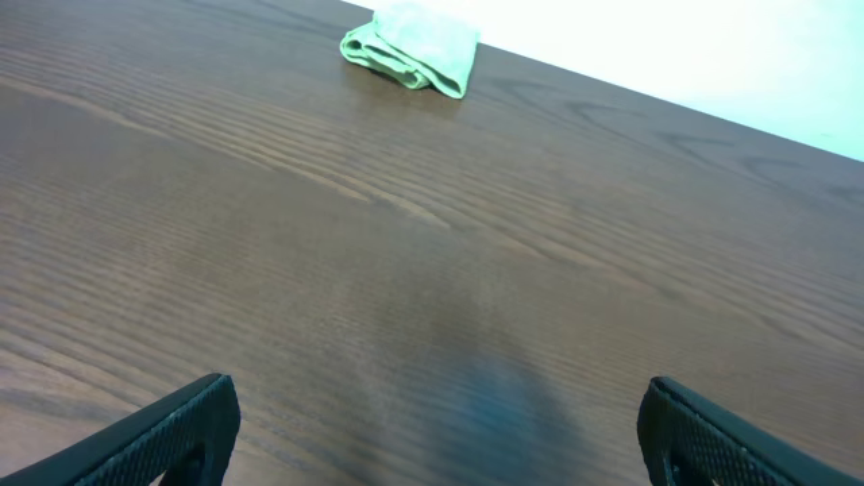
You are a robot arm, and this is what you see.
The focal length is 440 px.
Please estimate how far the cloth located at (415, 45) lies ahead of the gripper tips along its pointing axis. approx. 0.41 metres
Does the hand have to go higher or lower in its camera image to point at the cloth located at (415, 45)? up
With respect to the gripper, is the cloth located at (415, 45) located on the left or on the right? left
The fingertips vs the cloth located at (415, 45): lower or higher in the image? lower
